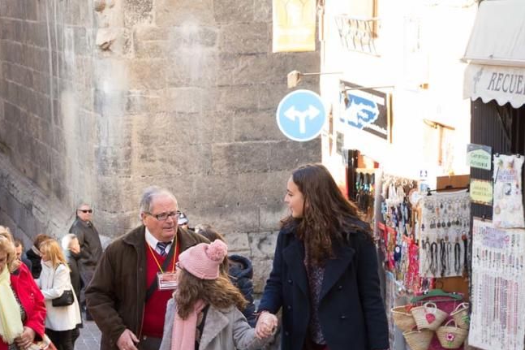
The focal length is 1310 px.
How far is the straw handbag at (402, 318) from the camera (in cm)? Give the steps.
Endpoints: (399, 305), (407, 331)
Physical size ≈ 21.6 cm
Size in the image = √((407 - 399)² + (331 - 305)²) = 27 px
Distance from the camera = focal length · physical size / size in the image = 1310 · 21.6 / 27 = 1048.0 cm
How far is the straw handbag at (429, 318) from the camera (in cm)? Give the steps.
Endpoints: (411, 314), (448, 314)
Physical size ≈ 29.1 cm
Size in the image = 448 - 411 = 37 px
Distance from the camera = focal length · physical size / size in the image = 1310 · 29.1 / 37 = 1030.3 cm
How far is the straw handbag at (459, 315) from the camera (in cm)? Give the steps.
Endpoints: (463, 302), (463, 329)
Physical size ≈ 20.9 cm
Size in the image = 329 - 302 = 27 px
Distance from the camera = focal length · physical size / size in the image = 1310 · 20.9 / 27 = 1014.0 cm
